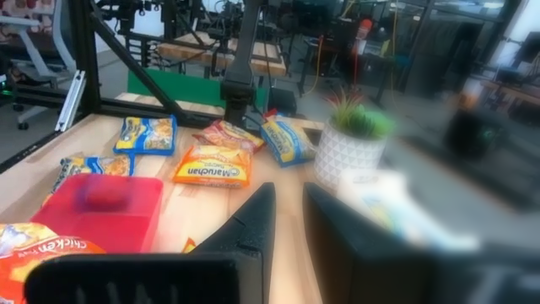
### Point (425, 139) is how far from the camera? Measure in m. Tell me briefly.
Roughly 3.88 m.

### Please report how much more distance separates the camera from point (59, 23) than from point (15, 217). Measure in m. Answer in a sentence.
I'd say 1.65 m.

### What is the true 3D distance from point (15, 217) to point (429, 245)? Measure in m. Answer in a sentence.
The distance is about 0.61 m.

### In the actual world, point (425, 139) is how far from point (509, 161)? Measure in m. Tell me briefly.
Approximately 0.96 m.

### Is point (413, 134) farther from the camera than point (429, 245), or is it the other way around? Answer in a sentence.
My answer is point (413, 134).

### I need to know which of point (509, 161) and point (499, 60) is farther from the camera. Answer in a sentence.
I'd go with point (499, 60).

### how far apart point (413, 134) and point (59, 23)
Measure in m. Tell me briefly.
Approximately 4.28 m.

